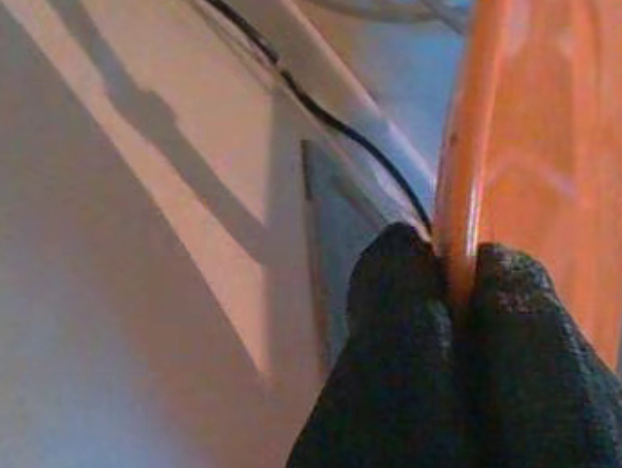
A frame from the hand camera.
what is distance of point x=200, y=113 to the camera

That's 34.1cm.

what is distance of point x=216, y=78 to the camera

That's 38.3cm.

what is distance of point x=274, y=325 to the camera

That's 28.4cm.

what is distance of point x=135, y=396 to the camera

That's 19.3cm.

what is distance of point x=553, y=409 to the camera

That's 6.4cm.

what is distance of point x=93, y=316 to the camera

That's 19.9cm.

